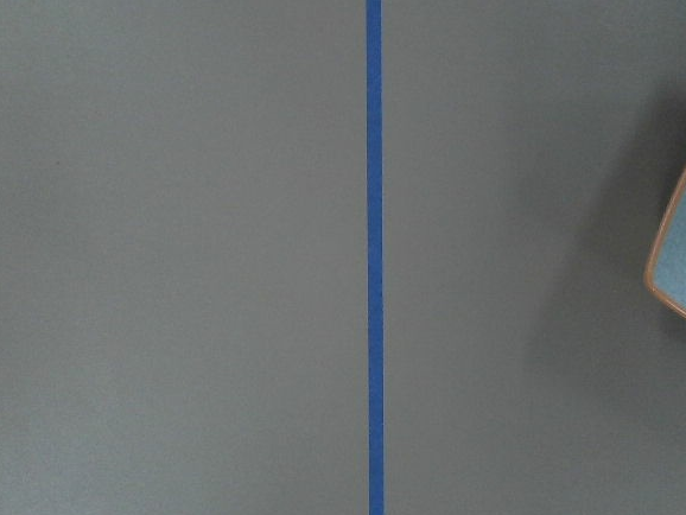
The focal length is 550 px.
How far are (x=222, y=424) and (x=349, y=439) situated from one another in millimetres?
86

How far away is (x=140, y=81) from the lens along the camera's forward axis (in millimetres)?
360

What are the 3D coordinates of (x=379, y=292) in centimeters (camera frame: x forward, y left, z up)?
(37.0, -2.4, -2.4)

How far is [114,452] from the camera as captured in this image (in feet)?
1.194

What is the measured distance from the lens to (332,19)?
14.36 inches

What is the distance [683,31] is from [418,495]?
361 millimetres

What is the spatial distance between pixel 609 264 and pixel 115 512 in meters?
0.372

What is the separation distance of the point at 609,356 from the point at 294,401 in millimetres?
216

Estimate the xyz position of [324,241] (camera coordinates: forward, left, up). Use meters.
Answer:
(0.367, 0.012, 0.011)

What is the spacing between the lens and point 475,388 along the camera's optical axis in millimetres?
373

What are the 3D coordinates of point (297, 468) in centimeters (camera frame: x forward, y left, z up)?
(36.9, 3.1, -14.2)

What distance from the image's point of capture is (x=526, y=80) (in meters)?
0.370

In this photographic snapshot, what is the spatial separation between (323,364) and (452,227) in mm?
127

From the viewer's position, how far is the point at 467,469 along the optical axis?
1.227 feet

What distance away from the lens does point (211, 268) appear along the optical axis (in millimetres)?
365

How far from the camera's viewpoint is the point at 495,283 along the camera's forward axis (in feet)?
1.221

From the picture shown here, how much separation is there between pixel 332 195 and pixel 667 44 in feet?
0.810

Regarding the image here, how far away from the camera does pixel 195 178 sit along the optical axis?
0.363m
